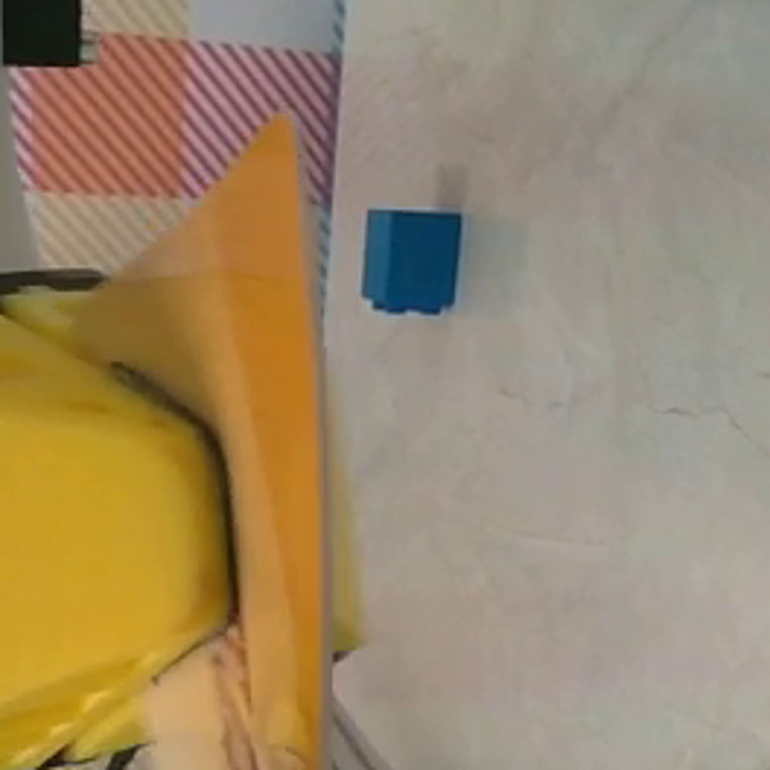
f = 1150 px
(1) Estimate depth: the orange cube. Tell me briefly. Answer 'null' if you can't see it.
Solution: null
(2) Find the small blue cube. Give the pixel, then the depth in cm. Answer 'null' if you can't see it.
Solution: (409, 258), 49 cm
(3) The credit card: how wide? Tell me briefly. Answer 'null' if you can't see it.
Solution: null
